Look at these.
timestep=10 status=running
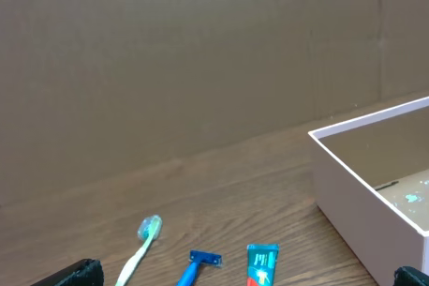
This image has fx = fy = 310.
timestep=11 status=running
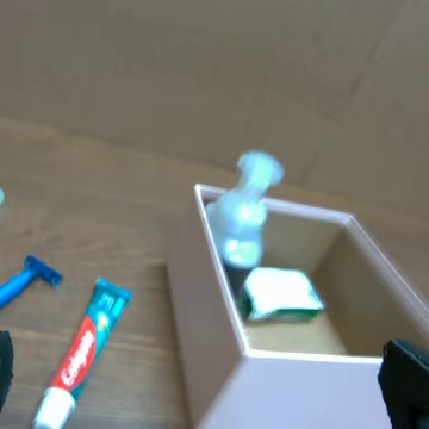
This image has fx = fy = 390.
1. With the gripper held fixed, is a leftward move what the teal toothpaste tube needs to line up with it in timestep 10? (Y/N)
Y.
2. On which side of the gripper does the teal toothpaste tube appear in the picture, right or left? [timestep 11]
Left.
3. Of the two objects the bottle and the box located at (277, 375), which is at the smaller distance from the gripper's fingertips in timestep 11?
The box.
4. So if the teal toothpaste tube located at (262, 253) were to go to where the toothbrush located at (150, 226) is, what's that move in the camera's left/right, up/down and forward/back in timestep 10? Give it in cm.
Left: 14.9 centimeters, up: 1.4 centimeters, forward: 8.4 centimeters.
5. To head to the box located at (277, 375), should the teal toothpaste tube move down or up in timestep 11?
Down.
